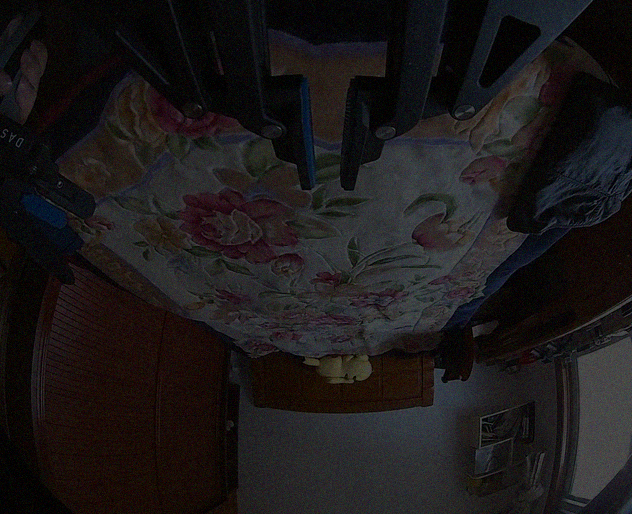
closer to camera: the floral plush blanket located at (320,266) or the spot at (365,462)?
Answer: The floral plush blanket located at (320,266)
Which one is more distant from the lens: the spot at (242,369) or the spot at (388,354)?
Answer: The spot at (242,369)
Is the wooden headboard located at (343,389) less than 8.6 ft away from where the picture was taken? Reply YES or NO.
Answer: YES
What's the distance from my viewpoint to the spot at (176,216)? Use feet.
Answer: 1.6 ft
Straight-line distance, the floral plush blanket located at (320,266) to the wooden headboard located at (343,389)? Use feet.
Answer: 4.8 ft
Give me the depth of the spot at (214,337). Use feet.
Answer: 5.2 ft
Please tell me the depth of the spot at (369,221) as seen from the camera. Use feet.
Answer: 1.6 ft
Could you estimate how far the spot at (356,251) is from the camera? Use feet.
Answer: 1.9 ft
